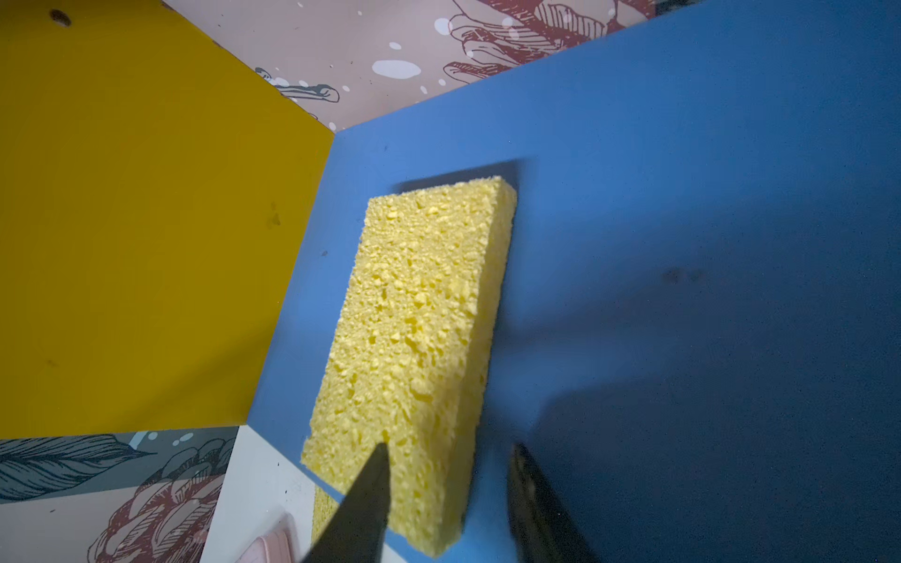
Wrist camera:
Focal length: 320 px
- vertical aim offset for the yellow sponge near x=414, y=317, gripper frame (inches; use signs: + is down): -0.7
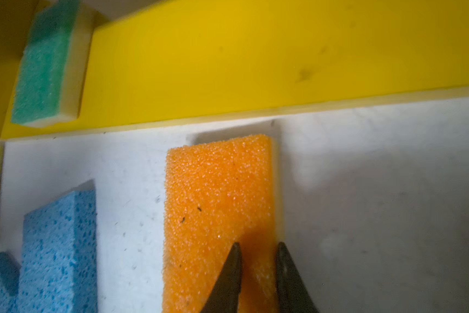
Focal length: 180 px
- vertical aim offset for the orange sponge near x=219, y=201, gripper frame (inches; count down as positive): -0.7
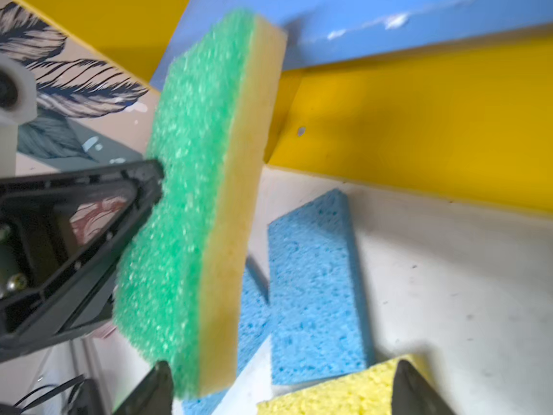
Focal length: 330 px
- vertical aim offset for the green-and-yellow sponge near x=203, y=206, gripper frame (inches; count down as positive): -1.3
